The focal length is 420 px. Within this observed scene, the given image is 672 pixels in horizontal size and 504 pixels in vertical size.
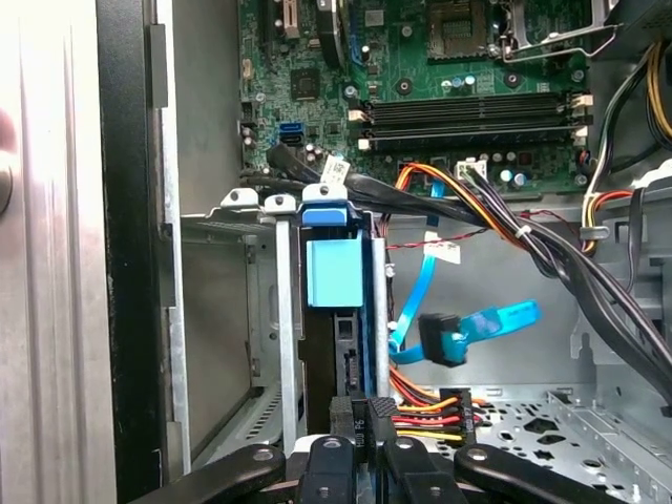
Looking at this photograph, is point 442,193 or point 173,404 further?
point 442,193

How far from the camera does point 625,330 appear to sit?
0.608 feet

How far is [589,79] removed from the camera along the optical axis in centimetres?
29.1

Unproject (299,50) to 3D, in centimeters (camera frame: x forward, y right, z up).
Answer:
(30.3, -2.5, 15.1)

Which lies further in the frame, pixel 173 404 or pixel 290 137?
pixel 290 137

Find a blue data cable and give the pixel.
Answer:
(473,327)

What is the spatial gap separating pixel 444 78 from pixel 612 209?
0.460 feet

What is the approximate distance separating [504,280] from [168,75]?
26.0 cm

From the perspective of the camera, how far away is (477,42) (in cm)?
28.9

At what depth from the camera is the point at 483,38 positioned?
28.8 cm

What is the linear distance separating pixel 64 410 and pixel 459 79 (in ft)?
1.334

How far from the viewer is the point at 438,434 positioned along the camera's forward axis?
167 millimetres

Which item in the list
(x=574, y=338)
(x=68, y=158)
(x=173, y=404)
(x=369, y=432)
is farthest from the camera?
(x=68, y=158)

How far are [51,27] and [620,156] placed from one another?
456 mm

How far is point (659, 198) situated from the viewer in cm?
20.8

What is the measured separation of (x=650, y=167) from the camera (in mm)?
286

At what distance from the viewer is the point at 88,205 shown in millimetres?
343

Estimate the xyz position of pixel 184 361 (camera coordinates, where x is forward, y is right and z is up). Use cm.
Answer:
(16.0, -5.8, -4.0)

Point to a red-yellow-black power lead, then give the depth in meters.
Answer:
[424,416], 0.168 meters

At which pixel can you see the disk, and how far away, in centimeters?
(338, 347), 16.8 centimeters
